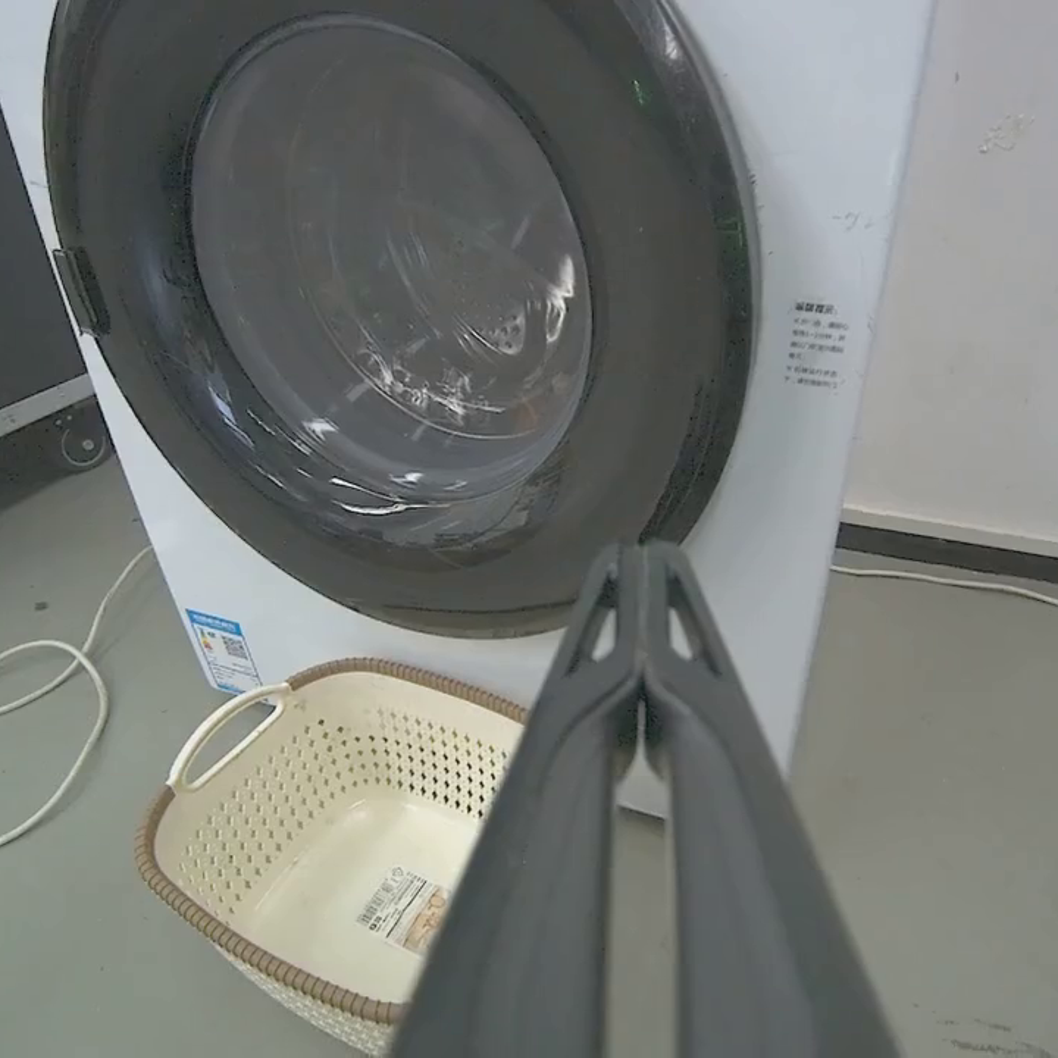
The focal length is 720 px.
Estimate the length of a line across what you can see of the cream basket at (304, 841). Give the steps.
Physical size ≈ 25.9 cm
Opposite edges: (247, 976), (381, 661)
Size in the image = √((381 − 247)² + (976 − 661)²) = 342 px
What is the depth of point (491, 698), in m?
0.592
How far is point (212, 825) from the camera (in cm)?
55.4
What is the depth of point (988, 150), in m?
0.766
